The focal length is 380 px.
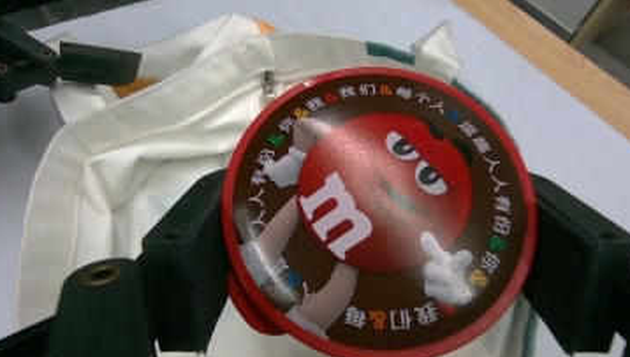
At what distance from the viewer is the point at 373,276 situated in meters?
0.075

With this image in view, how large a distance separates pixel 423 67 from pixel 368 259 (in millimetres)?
153

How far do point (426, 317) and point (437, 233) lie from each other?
17 millimetres

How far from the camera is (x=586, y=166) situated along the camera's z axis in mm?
308

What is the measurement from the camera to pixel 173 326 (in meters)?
0.071

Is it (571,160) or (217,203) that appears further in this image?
(571,160)

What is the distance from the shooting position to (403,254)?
0.077 metres

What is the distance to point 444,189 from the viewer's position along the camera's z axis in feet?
0.266

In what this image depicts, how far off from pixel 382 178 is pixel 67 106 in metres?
0.211

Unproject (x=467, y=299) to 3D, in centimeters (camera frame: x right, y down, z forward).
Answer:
(2.9, 2.3, 7.3)

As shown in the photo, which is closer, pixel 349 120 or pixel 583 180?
pixel 349 120

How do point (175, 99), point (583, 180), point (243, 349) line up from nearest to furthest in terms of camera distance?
1. point (243, 349)
2. point (175, 99)
3. point (583, 180)

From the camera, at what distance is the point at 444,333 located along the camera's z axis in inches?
2.79

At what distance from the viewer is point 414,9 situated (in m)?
0.400

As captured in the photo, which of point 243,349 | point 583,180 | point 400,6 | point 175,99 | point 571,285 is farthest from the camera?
point 400,6

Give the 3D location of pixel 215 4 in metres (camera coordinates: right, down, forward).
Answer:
(-0.100, -0.176, 0.386)

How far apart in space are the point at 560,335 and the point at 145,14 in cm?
41.3

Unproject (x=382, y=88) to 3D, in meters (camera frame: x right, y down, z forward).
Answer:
(0.016, -0.021, 0.089)

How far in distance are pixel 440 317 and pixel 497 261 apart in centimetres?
1.6

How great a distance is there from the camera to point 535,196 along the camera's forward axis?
0.081 metres

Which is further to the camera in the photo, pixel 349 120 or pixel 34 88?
pixel 34 88

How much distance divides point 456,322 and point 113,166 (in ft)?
0.730

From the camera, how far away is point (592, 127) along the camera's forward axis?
329 mm
